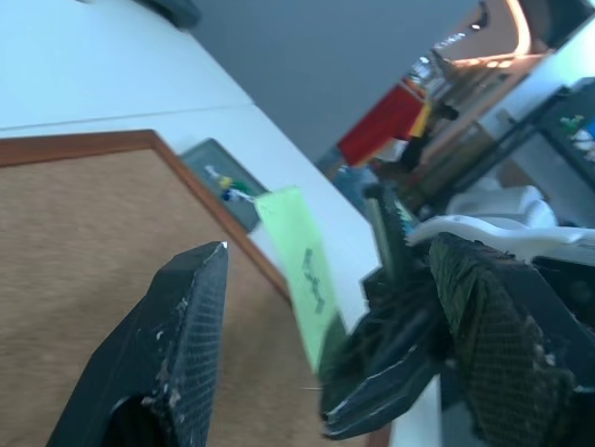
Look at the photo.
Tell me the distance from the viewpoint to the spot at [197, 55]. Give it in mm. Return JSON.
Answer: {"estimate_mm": 667}
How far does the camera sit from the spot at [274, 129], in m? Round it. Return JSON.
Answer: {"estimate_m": 0.69}
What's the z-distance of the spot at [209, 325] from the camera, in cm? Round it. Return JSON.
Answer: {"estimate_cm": 8}
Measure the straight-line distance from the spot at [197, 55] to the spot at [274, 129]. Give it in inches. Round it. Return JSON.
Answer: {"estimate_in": 6}
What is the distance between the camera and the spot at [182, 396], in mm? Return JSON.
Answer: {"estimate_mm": 65}
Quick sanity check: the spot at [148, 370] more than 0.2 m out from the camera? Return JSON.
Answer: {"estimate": false}
